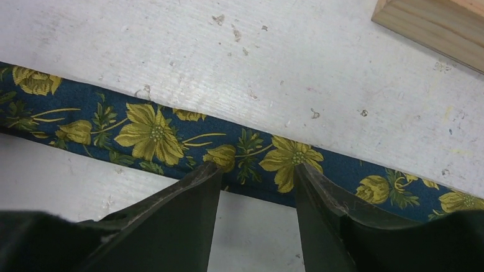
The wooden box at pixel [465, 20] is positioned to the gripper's right.
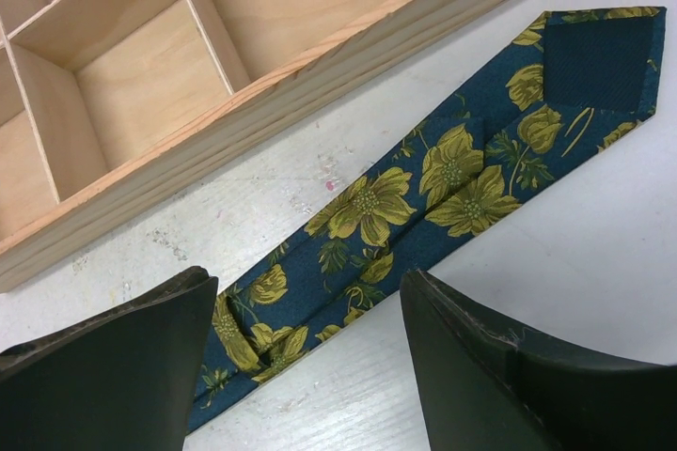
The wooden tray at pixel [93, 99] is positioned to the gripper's left.
